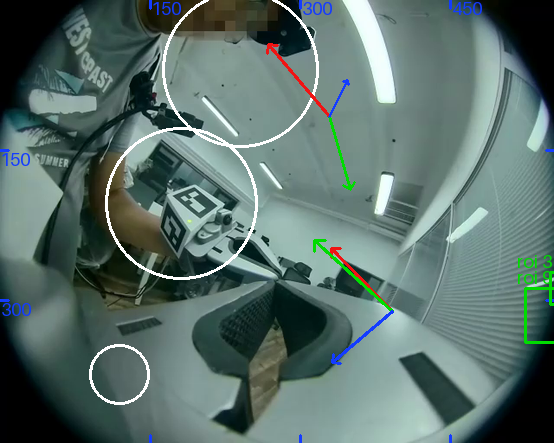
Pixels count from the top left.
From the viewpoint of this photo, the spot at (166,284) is 1.24 m away.
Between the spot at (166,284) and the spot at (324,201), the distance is 4.50 m.
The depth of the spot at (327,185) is 3.62 m.
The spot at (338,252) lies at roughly 3.65 m from the camera.
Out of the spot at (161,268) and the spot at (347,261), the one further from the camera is the spot at (347,261).
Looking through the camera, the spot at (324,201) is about 4.30 m away.
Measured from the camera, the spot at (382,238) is 3.12 m away.
